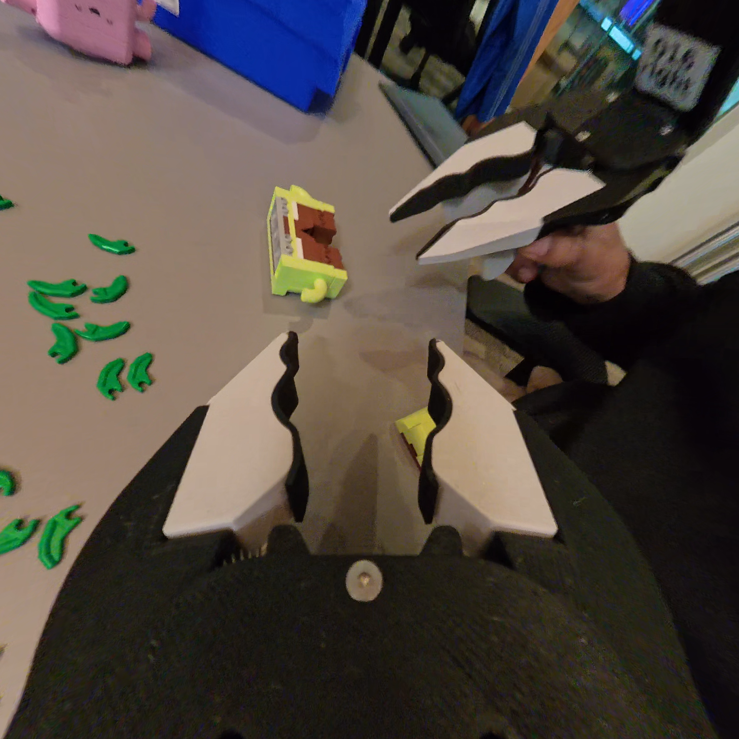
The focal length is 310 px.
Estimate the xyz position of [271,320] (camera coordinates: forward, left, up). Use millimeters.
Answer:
(185, 59, 29)

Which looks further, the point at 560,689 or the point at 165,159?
the point at 165,159

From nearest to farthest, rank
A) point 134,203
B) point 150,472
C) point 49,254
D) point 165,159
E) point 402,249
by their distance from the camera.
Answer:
1. point 150,472
2. point 49,254
3. point 134,203
4. point 165,159
5. point 402,249

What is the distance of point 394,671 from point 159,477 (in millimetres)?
61

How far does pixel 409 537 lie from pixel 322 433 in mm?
72

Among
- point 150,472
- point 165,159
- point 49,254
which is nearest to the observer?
point 150,472

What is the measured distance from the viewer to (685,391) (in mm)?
201

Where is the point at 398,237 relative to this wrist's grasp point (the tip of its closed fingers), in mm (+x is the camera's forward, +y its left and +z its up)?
(126, -26, 104)

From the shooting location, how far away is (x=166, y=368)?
5.86 inches

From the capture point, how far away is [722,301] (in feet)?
0.752

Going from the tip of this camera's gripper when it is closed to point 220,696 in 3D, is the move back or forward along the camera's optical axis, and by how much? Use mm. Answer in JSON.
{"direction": "back", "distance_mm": 113}

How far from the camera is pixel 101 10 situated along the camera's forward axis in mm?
191

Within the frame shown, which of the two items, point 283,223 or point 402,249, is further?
point 402,249

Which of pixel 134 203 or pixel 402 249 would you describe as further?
pixel 402 249

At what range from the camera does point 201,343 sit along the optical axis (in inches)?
6.35

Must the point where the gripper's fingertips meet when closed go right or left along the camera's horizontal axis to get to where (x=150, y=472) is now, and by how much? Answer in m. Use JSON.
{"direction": "left", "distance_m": 0.051}

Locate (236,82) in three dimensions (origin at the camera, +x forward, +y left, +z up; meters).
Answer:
(0.273, 0.117, 0.252)

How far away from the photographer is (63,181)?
0.546 ft

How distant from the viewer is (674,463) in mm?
177

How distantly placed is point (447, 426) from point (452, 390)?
0.70 inches

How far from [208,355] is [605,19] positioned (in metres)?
6.506

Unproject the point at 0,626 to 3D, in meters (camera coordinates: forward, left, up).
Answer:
(0.096, 0.115, -0.080)

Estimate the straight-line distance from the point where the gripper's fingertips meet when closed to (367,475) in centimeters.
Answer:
7.5

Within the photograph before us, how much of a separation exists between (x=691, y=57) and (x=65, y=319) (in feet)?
1.047

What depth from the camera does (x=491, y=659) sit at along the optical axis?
0.042m

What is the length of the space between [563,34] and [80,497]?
6333 mm

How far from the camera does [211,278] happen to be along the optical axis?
0.180 meters
